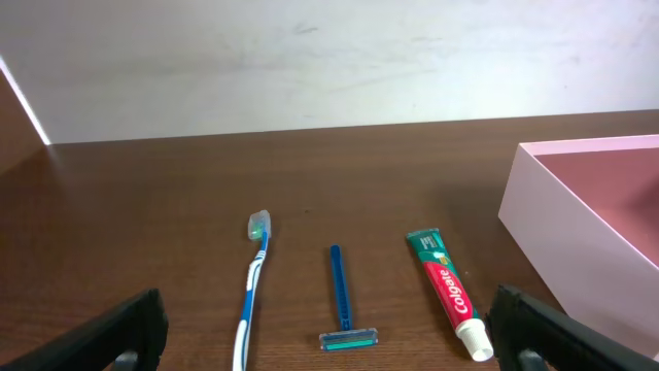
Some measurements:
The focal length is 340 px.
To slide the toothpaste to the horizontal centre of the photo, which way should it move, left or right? left
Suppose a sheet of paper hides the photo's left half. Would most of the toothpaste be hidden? no
